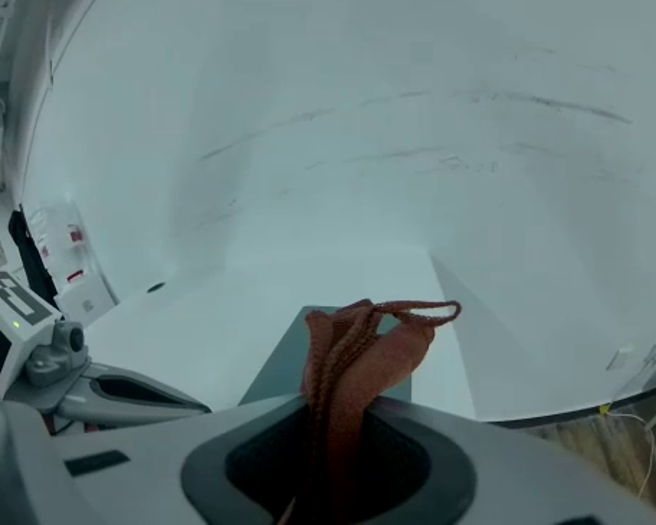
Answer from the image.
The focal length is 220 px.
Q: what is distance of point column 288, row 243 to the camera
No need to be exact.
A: 532 mm
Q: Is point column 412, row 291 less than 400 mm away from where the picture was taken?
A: yes
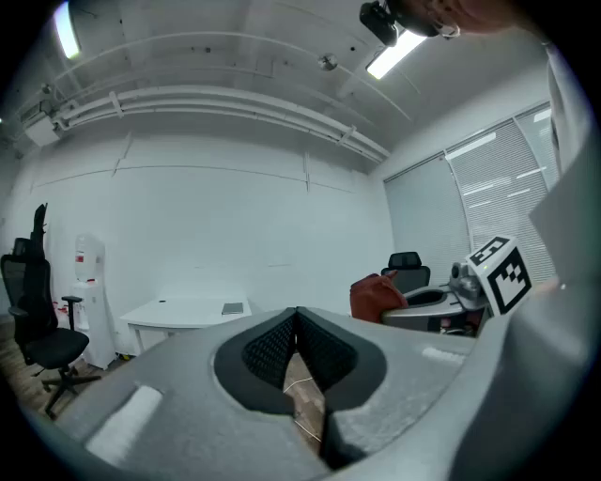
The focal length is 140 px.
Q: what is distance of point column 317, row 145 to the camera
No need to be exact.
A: 2158 mm
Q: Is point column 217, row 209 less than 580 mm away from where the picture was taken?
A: no
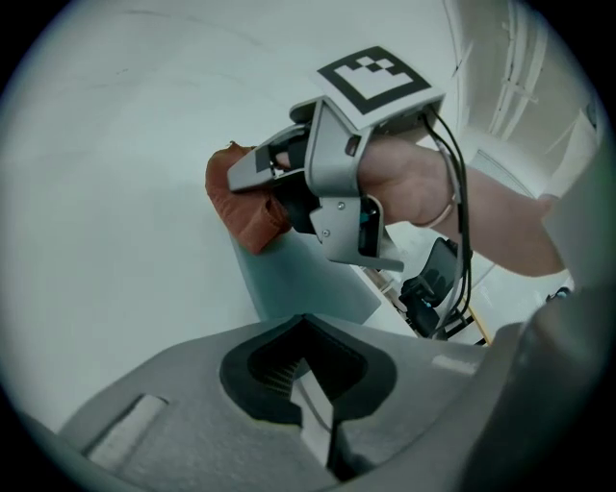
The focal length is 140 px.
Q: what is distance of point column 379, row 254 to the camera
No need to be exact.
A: 119 mm
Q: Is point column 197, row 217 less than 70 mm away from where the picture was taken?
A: no
